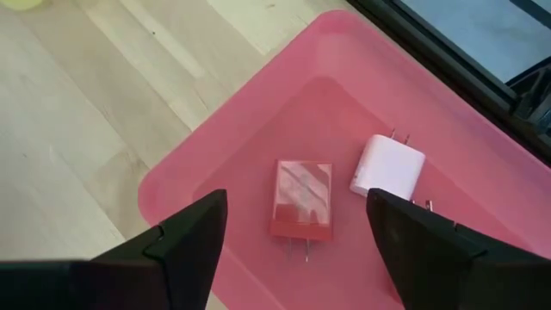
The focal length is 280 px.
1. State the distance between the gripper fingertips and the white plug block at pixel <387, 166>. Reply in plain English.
Distance from the fingertips to the white plug block at pixel <387, 166>: 11.9 centimeters.
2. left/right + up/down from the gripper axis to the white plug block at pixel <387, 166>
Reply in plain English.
The in-plane displacement from the gripper axis to the white plug block at pixel <387, 166> amounts to 7.2 centimeters to the right and 2.4 centimeters down.
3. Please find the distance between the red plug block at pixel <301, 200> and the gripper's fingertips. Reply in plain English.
Right now, the red plug block at pixel <301, 200> is 9.0 centimeters from the gripper tips.
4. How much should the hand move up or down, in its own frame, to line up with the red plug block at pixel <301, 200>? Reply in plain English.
The TCP, moving up or down in the gripper's own frame to center on the red plug block at pixel <301, 200>, needs to go 4.4 centimeters down.
